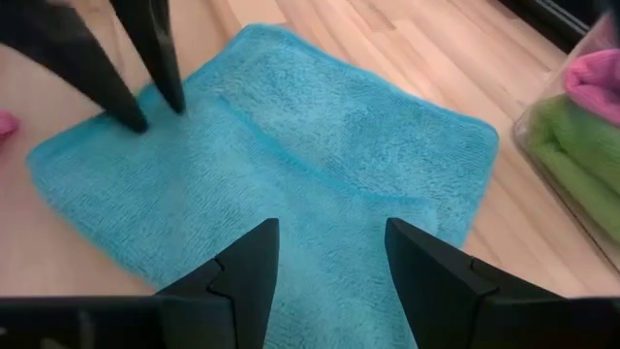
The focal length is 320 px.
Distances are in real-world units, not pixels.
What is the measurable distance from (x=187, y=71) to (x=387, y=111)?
0.483 ft

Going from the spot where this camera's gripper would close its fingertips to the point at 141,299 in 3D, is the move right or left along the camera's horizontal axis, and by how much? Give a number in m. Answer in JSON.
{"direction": "left", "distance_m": 0.030}

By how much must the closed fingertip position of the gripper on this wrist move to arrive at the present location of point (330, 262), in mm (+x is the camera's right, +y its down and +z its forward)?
(0, 26, 54)

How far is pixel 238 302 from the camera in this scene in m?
0.062

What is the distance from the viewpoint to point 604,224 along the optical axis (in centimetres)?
18.3

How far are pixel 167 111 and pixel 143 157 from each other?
36 millimetres

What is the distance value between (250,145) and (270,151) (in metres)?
0.013

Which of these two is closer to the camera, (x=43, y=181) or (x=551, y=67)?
(x=43, y=181)

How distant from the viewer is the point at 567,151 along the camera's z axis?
193mm

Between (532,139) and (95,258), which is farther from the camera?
(532,139)

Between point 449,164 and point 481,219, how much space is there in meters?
0.041

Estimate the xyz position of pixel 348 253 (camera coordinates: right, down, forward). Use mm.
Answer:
(20, 41, 167)

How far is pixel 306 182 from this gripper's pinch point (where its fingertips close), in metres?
0.080

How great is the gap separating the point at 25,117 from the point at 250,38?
156mm

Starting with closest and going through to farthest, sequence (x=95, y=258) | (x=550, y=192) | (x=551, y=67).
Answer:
(x=95, y=258) → (x=550, y=192) → (x=551, y=67)

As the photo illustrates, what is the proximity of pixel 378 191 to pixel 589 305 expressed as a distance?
152mm

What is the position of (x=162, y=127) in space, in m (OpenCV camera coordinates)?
(-0.090, -0.030, 0.191)

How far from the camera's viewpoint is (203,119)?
201 mm

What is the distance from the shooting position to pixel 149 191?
16.8 cm

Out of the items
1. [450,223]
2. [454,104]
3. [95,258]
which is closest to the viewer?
[95,258]

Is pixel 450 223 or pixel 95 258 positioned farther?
pixel 450 223

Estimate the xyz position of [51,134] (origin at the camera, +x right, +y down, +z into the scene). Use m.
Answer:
(-0.149, -0.024, 0.179)

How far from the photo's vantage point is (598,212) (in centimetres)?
18.2

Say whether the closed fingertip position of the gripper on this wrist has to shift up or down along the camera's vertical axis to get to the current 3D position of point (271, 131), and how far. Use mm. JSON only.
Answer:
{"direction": "up", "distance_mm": 47}

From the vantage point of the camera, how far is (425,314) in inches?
3.15

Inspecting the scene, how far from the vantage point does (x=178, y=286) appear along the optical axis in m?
0.061

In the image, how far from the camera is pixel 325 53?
25.7 centimetres
